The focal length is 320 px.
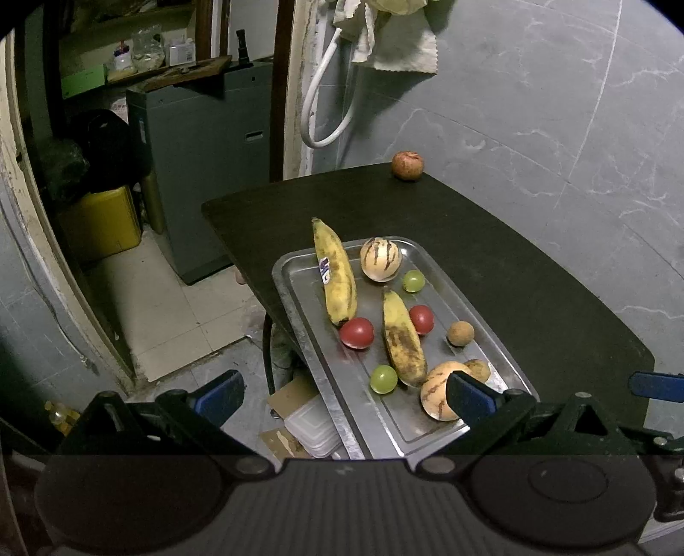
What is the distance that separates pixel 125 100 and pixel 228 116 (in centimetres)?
103.4

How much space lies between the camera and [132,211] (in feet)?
4.368

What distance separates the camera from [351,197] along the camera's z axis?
0.535 metres

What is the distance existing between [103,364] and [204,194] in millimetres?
728

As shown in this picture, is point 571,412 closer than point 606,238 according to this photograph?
Yes

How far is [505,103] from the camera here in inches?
17.92

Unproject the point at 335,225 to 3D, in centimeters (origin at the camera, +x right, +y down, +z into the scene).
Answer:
(-1.8, -10.6, 46.9)

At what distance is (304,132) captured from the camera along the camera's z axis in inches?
25.37

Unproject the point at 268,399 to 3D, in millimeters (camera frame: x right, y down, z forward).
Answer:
(-218, 286, 834)

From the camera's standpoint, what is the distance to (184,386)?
1022 millimetres

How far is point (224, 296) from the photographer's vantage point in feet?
4.340

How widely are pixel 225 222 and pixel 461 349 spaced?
36.6cm

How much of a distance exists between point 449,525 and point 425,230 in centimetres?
48.9

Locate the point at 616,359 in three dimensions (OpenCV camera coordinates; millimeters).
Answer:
(414, 98, 350)

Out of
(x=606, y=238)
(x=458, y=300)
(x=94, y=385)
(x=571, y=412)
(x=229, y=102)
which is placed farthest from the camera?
(x=229, y=102)

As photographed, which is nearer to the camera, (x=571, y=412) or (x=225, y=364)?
(x=571, y=412)

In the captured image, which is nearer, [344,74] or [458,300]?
[458,300]

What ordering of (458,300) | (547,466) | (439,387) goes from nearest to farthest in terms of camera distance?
(547,466) → (439,387) → (458,300)

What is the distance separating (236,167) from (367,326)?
1.079m

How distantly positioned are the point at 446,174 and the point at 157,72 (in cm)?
170.6

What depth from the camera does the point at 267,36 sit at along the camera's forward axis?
96.3cm

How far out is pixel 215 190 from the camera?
1.125m

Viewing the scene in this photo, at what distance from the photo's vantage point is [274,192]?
0.517 meters
